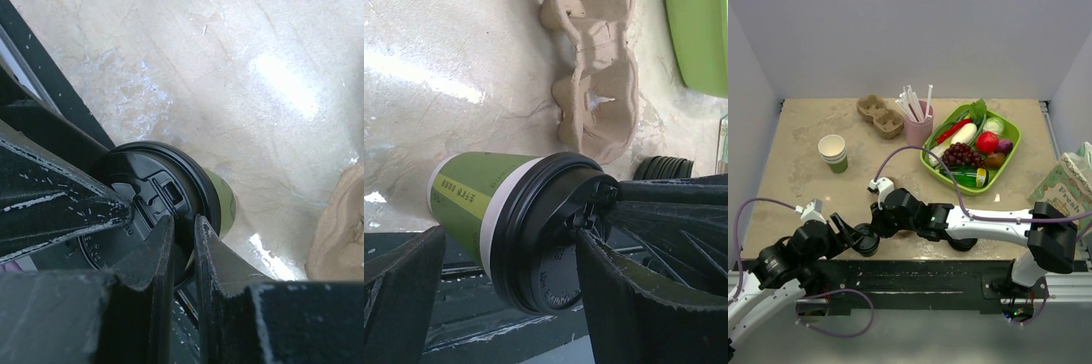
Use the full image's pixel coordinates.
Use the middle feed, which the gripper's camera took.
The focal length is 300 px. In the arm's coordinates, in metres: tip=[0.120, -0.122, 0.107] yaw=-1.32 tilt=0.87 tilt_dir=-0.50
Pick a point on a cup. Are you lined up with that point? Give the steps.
Cup: at (472, 202)
Where the gripper would land, going straight down: (509, 233)
Offset right in the picture ≈ -0.009 m
Offset up in the picture ≈ 0.013 m
Picture right, in the arm's axes = (cos(yaw), sin(yaw)) = (cos(-1.32), sin(-1.32)) = (0.248, -0.969)
Picture up, in the arm's axes = (-sin(yaw), cos(yaw)) = (0.969, 0.248)
Move = offset right × picture right + offset up × picture up = -0.009 × (0.248, -0.969) + 0.013 × (0.969, 0.248) = (0.010, 0.012) m
Goal = tip + move = (0.120, -0.122) + (0.010, 0.012) = (0.130, -0.110) m
Length of the move = √(0.010² + 0.012²) = 0.016 m
Lined up (within 0.02 m)? 0.016 < 0.02, so yes
